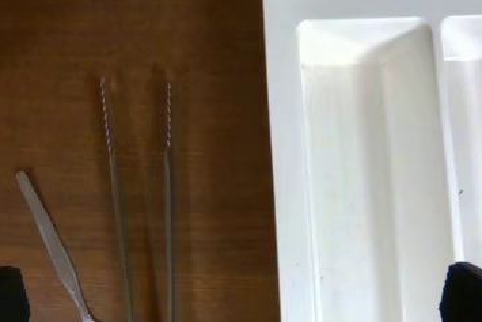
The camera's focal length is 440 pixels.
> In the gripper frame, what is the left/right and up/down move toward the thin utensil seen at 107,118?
left 8.1 centimeters, then down 4.1 centimeters
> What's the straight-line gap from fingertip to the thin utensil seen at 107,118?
around 20.1 centimeters
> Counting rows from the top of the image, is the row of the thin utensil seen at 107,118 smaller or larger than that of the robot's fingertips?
smaller
